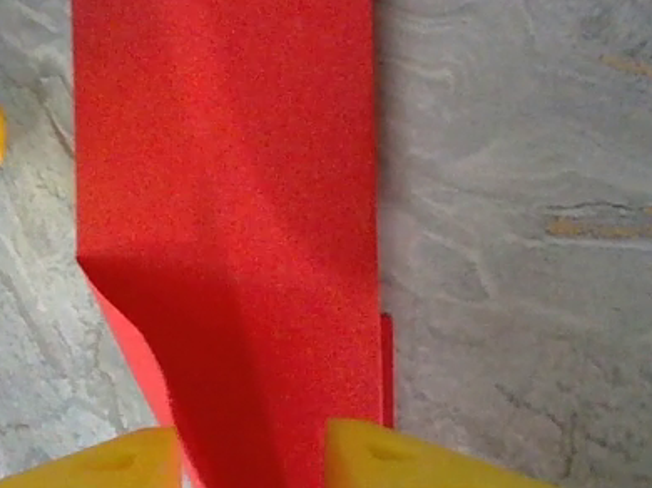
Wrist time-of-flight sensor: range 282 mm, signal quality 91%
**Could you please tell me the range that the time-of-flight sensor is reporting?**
The time-of-flight sensor is reporting a range of 282 mm.

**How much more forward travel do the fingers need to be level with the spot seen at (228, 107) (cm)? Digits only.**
5.3

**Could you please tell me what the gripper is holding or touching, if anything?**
The folded red sheet, it appears

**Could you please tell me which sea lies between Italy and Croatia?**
The Adriatic Sea lies between Italy and Croatia.

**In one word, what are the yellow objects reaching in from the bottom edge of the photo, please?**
Fingers

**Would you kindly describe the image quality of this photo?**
Slightly grainy and soft

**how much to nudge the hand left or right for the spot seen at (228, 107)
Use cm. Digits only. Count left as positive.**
+0.4

